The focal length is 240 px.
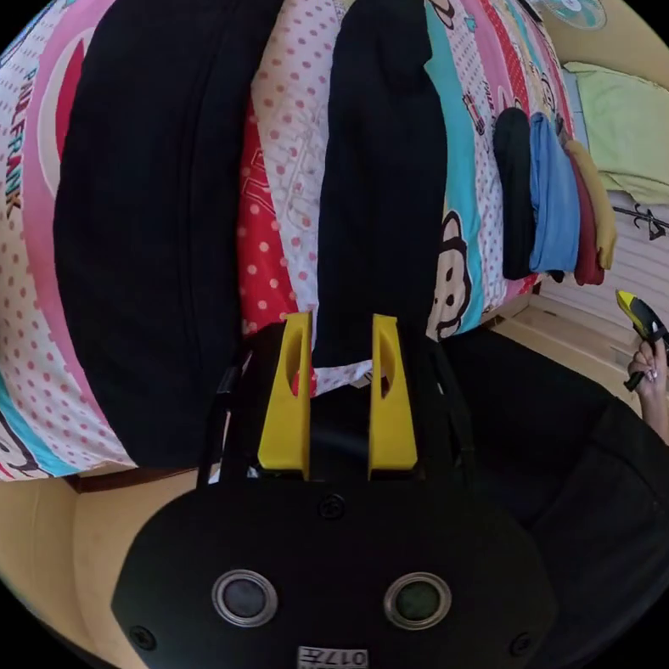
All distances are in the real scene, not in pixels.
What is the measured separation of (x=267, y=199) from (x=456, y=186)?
9.35 inches

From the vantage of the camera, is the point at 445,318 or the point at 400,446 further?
the point at 445,318

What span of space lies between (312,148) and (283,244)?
3.21 inches

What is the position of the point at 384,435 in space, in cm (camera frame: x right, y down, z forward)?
(1.5, 3.1, 6.9)

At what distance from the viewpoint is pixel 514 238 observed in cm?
30.6

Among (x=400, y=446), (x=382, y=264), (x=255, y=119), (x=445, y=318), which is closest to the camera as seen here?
(x=400, y=446)

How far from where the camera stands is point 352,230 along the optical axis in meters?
0.183

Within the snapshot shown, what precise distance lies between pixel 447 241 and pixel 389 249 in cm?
10.5

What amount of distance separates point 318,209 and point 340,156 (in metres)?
0.047

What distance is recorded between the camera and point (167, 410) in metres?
0.159

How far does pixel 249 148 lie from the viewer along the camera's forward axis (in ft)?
0.433

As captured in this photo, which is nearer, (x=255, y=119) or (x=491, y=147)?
(x=255, y=119)

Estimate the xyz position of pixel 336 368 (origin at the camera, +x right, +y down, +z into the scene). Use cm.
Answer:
(0.2, 3.5, 24.0)

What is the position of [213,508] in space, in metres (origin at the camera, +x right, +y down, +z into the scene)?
(-0.030, 0.043, 0.046)

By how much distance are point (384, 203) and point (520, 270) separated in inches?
12.57

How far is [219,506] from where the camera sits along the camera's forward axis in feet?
0.152

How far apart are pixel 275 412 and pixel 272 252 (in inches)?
5.07

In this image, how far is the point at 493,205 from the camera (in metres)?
0.290

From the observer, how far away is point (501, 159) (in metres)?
0.261

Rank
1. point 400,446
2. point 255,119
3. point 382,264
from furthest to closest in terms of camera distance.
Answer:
point 382,264, point 255,119, point 400,446

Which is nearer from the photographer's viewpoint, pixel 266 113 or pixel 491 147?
pixel 266 113

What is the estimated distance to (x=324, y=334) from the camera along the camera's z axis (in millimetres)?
210

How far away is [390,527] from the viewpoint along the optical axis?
0.142 feet
